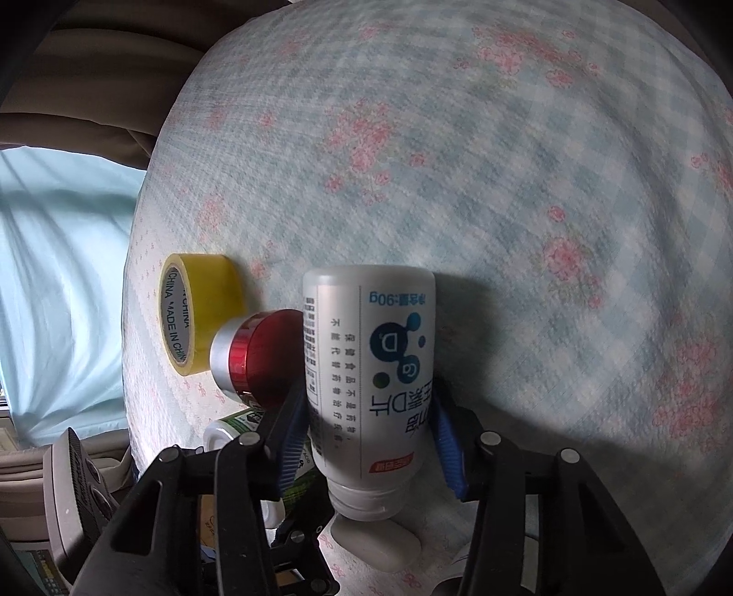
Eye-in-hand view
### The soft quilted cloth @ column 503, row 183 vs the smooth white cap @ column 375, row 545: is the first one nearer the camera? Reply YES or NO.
YES

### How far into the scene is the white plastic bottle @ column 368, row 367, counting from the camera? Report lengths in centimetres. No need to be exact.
about 8 centimetres

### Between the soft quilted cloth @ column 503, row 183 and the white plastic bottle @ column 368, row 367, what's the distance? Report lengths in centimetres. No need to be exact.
about 8 centimetres

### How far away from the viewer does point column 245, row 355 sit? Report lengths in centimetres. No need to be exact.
about 11 centimetres

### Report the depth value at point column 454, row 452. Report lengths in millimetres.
about 75 millimetres

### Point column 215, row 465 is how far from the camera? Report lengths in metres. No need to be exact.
about 0.06 metres

